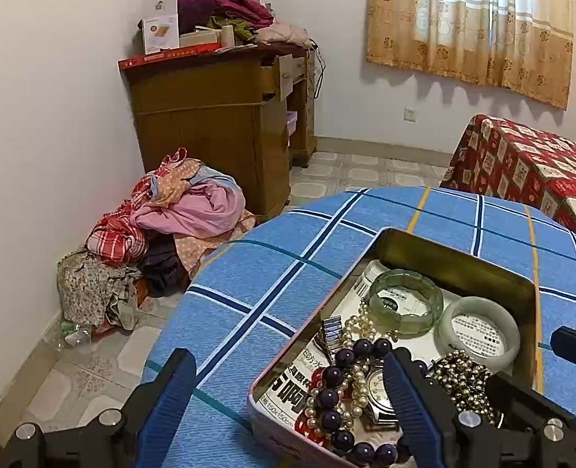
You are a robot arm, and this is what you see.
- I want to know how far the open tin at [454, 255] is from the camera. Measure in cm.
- 24.5 cm
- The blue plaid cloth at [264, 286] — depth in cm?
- 26.3 cm
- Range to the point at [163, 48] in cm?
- 103.5 cm
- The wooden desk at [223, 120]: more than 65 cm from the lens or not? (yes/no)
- yes
